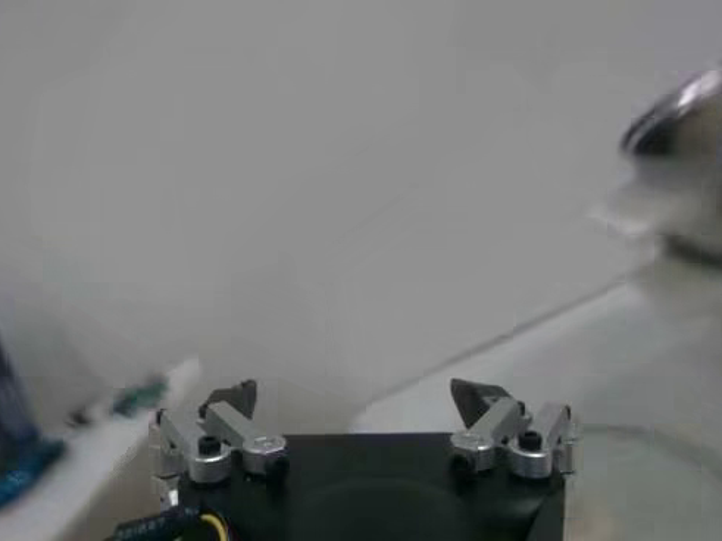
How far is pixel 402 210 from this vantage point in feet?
2.119

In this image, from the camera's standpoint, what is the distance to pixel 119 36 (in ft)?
2.040

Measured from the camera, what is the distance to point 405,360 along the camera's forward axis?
69.7 centimetres

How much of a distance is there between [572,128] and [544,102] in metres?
0.047

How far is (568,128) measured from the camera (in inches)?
23.77

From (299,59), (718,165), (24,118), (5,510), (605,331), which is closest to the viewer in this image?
(718,165)

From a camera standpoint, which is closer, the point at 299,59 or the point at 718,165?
the point at 718,165

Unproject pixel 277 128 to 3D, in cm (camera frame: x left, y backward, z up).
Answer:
(11.2, -63.4, 18.7)

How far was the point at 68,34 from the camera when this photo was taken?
62.7 centimetres

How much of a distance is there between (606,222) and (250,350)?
53.0 centimetres

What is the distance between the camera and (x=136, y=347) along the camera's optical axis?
2.405ft

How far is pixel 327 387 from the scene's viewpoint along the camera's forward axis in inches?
28.30

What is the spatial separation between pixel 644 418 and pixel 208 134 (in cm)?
58.8

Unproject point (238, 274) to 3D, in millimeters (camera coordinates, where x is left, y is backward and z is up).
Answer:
(177, -689, -5)

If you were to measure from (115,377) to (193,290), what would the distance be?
210mm

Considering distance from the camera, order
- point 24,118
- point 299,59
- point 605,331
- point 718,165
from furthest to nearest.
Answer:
point 24,118 > point 299,59 > point 605,331 > point 718,165

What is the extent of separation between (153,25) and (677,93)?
595 millimetres

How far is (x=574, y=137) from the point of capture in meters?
0.606

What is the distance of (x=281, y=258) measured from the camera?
26.66 inches

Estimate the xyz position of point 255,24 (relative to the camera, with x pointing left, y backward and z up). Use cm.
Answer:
(13.5, -60.4, 31.1)

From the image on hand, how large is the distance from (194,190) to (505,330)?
47.1 cm

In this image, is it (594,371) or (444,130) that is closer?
(594,371)

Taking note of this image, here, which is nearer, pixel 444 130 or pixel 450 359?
pixel 444 130
